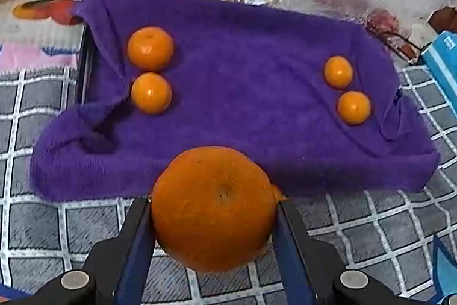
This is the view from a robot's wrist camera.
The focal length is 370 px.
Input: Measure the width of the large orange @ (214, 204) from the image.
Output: 38mm
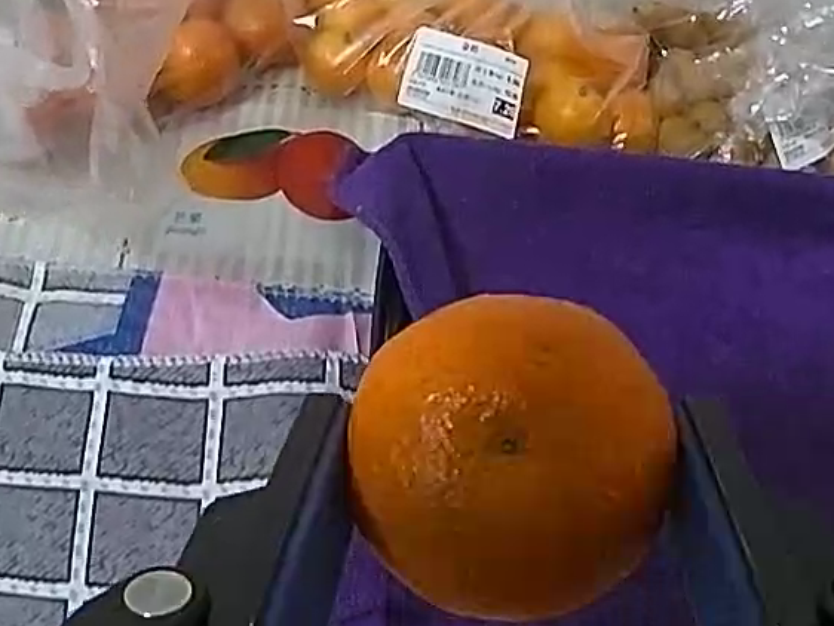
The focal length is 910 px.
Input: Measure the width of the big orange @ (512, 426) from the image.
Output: 38mm
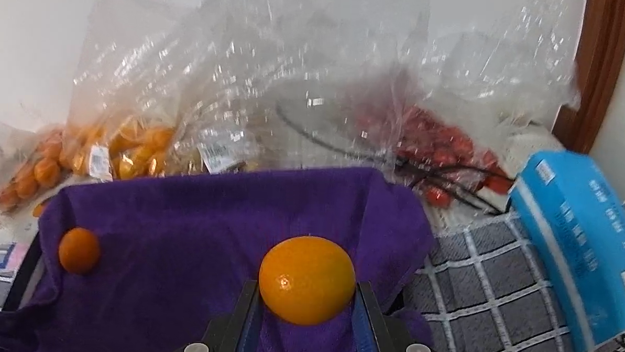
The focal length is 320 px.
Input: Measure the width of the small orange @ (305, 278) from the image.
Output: 33mm
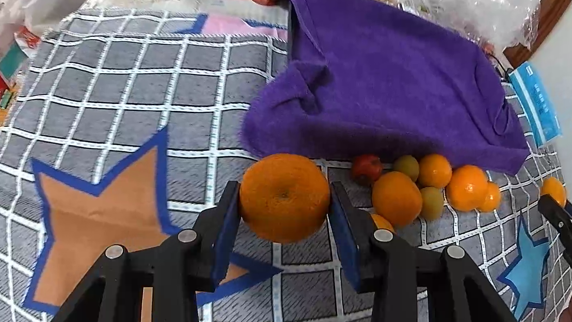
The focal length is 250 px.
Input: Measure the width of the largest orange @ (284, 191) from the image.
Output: 37mm
